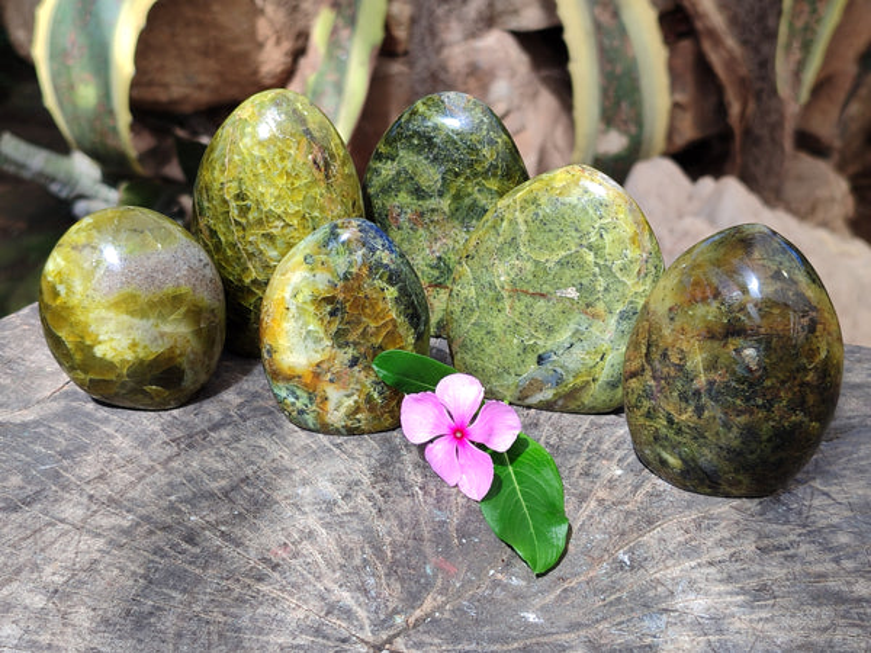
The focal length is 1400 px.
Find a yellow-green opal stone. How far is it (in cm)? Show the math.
Location: (735, 364)
Endpoints: (709, 492), (761, 225)
Apparent size = √((761 - 709)² + (492 - 225)²) = 272 px
Real size ≈ 8.4 cm
Depth = focal length × real size / apparent size = 1400 × 8.4 / 272 = 43.2 cm
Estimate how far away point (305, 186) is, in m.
0.498
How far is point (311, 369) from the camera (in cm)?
46.9
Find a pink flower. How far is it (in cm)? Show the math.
Location: (459, 431)
Endpoints: (430, 392), (492, 481)
Apparent size = √((492 - 430)² + (481 - 392)²) = 108 px
Real size ≈ 3.5 cm
Depth = focal length × real size / apparent size = 1400 × 3.5 / 108 = 45.4 cm
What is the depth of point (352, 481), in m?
0.456
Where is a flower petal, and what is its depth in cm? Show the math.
Location: (473, 470)
Endpoints: (466, 440), (479, 499)
Apparent size = √((479 - 466)² + (499 - 440)²) = 60 px
Real size ≈ 1.9 cm
Depth = focal length × real size / apparent size = 1400 × 1.9 / 60 = 44.3 cm
